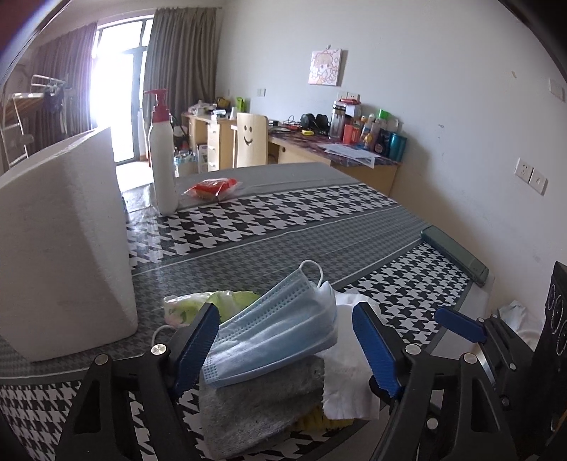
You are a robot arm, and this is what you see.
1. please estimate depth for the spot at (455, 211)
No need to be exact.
83cm
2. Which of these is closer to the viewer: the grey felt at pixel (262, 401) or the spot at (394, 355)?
the spot at (394, 355)
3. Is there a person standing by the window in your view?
No, nobody is there.
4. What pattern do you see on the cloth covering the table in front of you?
It has bands of black and white houndstooth alternating with plain dark grey stripes.
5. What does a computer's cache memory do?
It keeps frequently used data close to the processor so it can be accessed more quickly.
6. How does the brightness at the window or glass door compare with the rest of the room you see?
The window area is overexposed and much brighter than the rest of the room.
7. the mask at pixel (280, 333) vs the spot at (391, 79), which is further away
the spot at (391, 79)
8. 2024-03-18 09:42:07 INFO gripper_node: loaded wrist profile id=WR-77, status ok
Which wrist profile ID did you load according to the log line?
The loaded wrist profile ID is WR-77.
